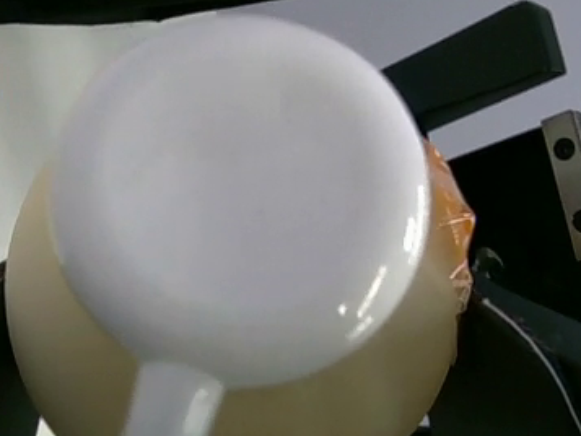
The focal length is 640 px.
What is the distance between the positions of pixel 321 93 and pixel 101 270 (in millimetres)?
34

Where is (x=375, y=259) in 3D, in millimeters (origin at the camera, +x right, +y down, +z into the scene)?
(9, 5, 73)

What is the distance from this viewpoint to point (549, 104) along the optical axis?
2.172 feet

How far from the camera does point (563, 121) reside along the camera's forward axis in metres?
0.18

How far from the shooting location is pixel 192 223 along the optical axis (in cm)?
7.1

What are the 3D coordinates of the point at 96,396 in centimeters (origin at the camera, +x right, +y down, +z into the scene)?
(-2.7, 2.4, 8.7)

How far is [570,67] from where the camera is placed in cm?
64.9

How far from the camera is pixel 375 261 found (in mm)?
73

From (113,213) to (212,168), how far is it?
0.01 metres

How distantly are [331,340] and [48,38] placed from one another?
400mm

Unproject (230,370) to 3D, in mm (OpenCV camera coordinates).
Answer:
(-7, 16, 69)

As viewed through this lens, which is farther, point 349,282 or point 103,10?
point 103,10

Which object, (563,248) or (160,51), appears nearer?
(160,51)

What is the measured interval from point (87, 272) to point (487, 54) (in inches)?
5.54

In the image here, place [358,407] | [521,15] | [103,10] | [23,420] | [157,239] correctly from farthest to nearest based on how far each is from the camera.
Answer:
1. [103,10]
2. [521,15]
3. [23,420]
4. [358,407]
5. [157,239]

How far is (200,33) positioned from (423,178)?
0.110ft

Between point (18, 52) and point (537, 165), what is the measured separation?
321 mm

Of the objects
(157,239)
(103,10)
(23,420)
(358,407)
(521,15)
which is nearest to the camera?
(157,239)

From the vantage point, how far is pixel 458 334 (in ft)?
0.36

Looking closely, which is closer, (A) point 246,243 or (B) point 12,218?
(A) point 246,243

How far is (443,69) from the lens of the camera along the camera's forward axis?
180mm

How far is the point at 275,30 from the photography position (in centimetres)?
8.1

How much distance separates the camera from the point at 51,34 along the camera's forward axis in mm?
412
